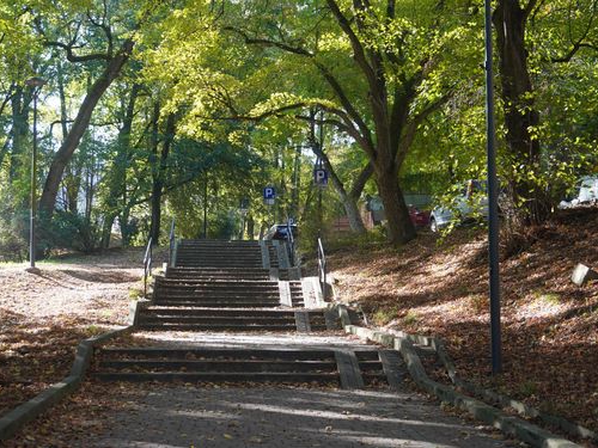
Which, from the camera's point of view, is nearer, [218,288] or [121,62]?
[218,288]

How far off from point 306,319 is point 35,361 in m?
8.50

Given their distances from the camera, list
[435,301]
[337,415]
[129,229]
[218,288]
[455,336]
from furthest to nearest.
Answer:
1. [129,229]
2. [218,288]
3. [435,301]
4. [455,336]
5. [337,415]

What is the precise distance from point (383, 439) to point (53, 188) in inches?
1120

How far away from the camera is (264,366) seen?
40.9 feet

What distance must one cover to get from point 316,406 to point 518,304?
5257 mm

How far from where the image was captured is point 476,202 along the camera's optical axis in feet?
49.5

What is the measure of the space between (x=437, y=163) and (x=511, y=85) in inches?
351

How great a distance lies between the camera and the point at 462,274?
705 inches

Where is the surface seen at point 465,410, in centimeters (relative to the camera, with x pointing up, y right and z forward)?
(-213, 191, 908)

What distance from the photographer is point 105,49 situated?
3463cm

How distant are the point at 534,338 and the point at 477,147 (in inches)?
205

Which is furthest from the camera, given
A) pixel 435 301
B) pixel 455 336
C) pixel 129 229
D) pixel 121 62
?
pixel 129 229

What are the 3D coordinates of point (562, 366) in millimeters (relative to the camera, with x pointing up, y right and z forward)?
(-1698, 3147, 9486)

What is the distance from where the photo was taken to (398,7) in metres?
22.5

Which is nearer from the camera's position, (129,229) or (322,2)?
(322,2)

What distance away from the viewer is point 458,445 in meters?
7.37

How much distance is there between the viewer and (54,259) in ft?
107

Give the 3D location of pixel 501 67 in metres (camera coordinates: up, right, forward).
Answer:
(3.29, 4.26, 16.68)

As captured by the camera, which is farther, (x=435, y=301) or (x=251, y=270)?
(x=251, y=270)

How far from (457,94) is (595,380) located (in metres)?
9.52

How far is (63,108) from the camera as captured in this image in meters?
44.1

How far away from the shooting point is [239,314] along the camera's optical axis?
19121 mm
